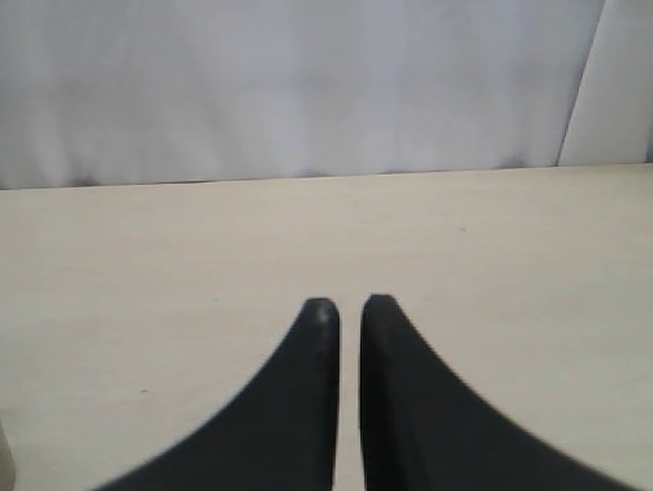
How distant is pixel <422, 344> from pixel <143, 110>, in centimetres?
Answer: 60.3 centimetres
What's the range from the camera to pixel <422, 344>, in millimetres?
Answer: 98 millimetres
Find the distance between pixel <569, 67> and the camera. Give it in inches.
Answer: 26.1 inches
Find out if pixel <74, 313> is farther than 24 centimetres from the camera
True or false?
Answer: True
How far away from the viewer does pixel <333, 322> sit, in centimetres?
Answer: 10.6 centimetres
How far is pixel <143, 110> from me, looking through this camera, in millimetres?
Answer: 646 millimetres
